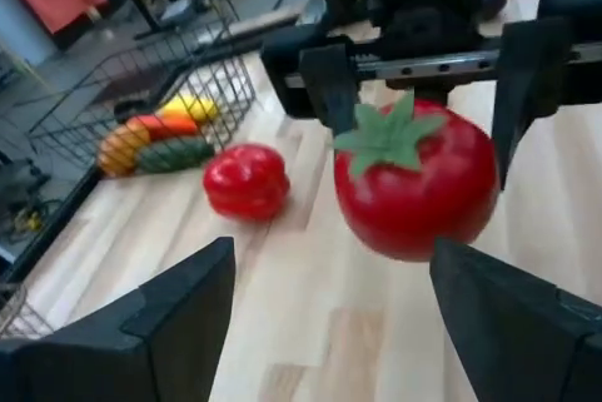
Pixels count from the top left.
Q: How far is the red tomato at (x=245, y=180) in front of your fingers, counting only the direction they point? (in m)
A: That'd be 0.277 m.
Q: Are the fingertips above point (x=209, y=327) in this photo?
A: Yep.
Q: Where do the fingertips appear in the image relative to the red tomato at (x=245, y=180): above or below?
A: In the image, the fingertips are below the red tomato at (x=245, y=180).
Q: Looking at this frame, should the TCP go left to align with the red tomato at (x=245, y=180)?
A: Yep
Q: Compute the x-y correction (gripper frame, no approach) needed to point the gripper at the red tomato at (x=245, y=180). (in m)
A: It's 0.062 m left and 0.078 m down in the gripper's frame.
